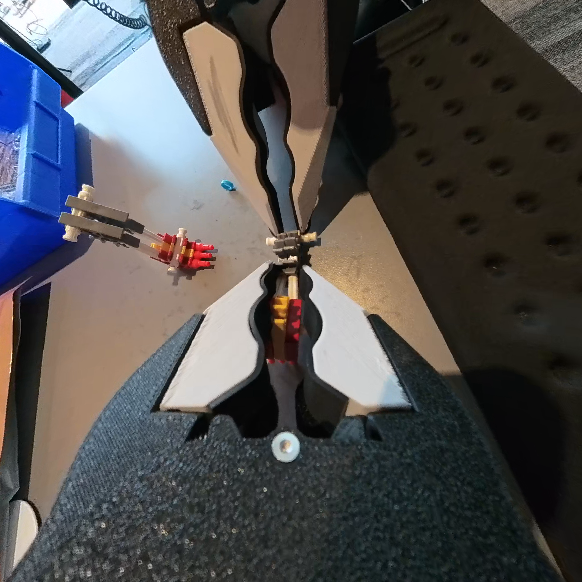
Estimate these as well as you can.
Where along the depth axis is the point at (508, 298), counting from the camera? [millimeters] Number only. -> 100
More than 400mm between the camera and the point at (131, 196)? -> No.
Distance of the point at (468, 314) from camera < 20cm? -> Yes.
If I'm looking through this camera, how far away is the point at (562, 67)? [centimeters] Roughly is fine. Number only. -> 81
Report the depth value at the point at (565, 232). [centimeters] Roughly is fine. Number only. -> 10
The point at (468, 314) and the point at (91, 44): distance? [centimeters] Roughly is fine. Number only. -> 350
